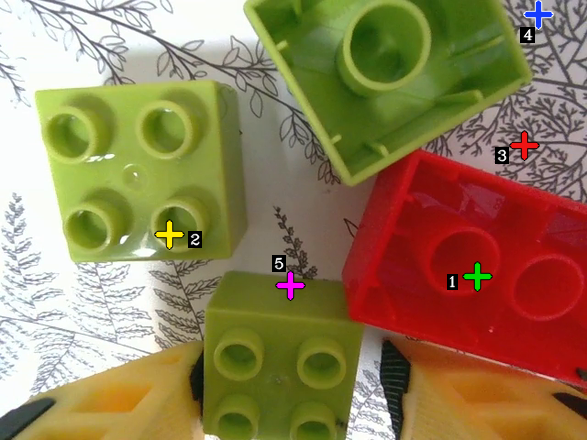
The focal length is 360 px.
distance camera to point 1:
0.061 m
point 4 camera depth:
0.071 m
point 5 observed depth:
0.083 m
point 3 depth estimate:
0.077 m
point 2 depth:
0.064 m
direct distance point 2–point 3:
0.076 m
